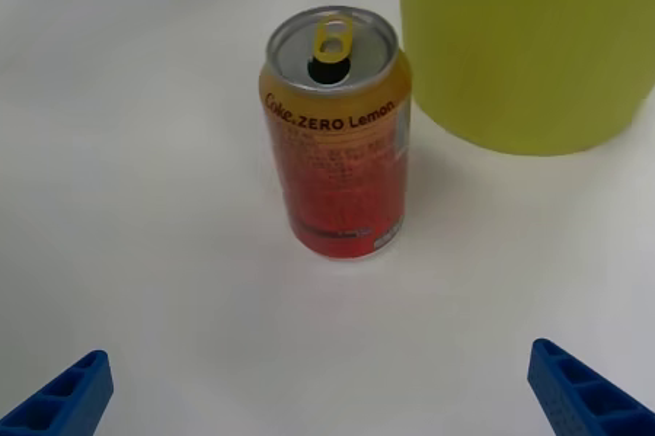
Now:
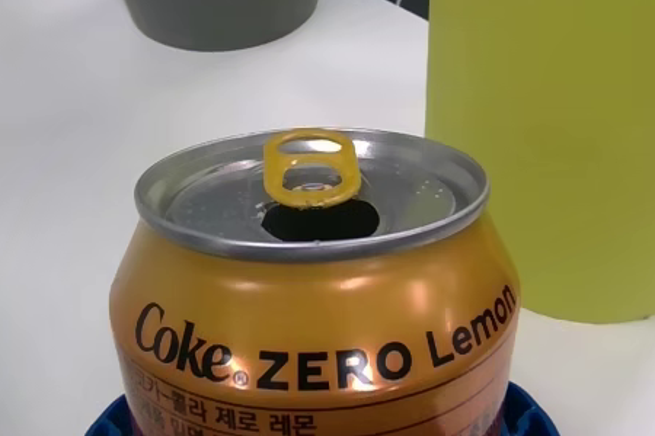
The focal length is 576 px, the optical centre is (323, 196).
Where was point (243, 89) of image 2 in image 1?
[253, 2]
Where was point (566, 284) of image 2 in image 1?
[513, 117]
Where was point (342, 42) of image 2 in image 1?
out of view
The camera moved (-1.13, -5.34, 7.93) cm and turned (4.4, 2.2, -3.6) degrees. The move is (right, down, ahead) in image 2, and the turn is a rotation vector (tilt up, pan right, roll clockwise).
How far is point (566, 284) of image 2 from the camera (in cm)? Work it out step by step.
Same point in image 1: (513, 117)
Lens distortion: small
Without the rotation = (513, 117) rotated by (-4.4, -2.2, 3.6) degrees = (491, 173)
Parallax in y = 173 - 284 = -111 px
Pixels from centre = 173 - 196 = -23 px
Depth = (focal length * move down - pixels from centre * move ahead) / parallax = (576 * (-5.34) - (-23) * 7.93) / (-111) = (-3075.84 - (-182.39)) / (-111) = -2893.45 / (-111) = 26.1 cm
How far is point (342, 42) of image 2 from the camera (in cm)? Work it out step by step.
Same point in image 1: out of view, so can't triangulate
Estimated depth ~ 44.5 cm
